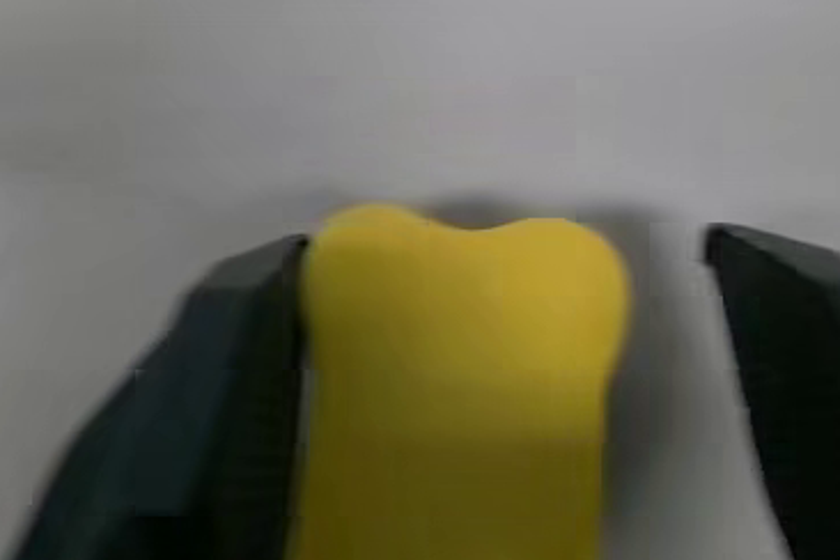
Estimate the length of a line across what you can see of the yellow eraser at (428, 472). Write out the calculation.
True size: about 2.9 cm
Edges: (307, 462), (599, 488)
Apparent size = sqrt((599 - 307)^2 + (488 - 462)^2) = 293 px
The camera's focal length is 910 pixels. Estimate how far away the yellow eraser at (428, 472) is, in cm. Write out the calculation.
Distance from the camera = focal length * true size / apparent size = 910 * 2.9 / 293 = 9.0 cm
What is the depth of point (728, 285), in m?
0.094
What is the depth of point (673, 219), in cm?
11.5
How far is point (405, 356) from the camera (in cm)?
9.3
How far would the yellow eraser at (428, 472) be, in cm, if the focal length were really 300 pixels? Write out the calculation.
Distance from the camera = focal length * true size / apparent size = 300 * 2.9 / 293 = 3.0 cm
